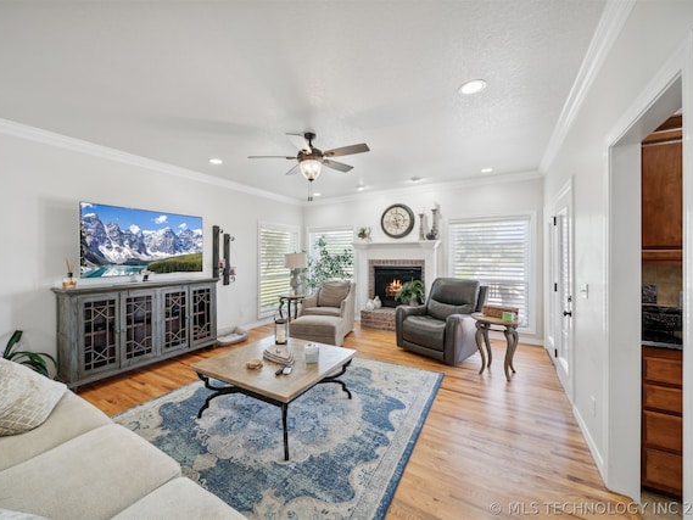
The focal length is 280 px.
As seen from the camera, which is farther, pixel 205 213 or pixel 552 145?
pixel 205 213

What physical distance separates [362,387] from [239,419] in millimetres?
1176

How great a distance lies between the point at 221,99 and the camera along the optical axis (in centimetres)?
225

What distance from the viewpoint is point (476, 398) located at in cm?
271

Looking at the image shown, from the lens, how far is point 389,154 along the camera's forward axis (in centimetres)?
358

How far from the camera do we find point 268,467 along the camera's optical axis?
177 cm

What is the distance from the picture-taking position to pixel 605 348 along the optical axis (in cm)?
170

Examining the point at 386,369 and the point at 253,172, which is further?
the point at 253,172

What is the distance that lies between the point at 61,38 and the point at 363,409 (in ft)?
10.7

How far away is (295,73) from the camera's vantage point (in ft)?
6.41

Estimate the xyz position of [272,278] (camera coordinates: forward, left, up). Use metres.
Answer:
(5.70, 1.53, -0.37)

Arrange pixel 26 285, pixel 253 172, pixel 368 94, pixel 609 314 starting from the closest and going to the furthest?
pixel 609 314, pixel 368 94, pixel 26 285, pixel 253 172

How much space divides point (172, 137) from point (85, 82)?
959 mm

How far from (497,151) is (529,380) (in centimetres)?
266

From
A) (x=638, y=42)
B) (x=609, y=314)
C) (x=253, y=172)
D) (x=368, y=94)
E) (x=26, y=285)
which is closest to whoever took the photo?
(x=638, y=42)

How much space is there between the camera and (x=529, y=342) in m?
4.41

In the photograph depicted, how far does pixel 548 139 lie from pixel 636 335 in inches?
97.2

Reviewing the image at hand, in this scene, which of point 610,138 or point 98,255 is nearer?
point 610,138

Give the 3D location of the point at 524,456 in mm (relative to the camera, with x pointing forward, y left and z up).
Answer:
(1954, -1182, -1314)

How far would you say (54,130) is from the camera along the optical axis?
2723 millimetres

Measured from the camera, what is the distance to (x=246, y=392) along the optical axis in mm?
1980

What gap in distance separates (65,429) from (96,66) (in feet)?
7.30

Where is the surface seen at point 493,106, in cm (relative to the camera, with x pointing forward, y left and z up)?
(248, -125, 131)
